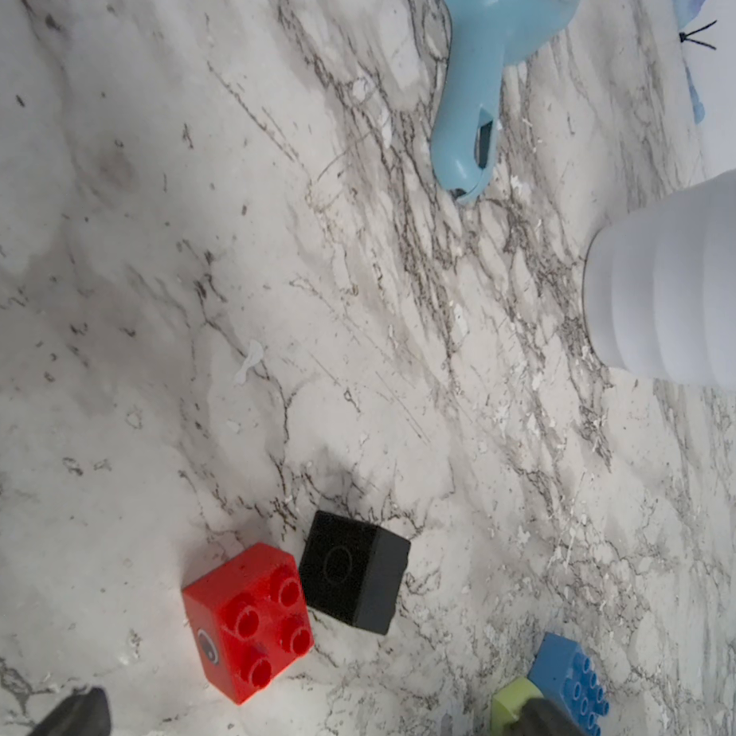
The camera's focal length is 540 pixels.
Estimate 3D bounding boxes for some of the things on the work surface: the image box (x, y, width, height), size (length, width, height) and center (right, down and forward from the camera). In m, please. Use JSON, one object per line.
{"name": "red toy block", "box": [182, 543, 131, 162], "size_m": [0.034, 0.032, 0.024], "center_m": [-0.040, 0.073, 0.161]}

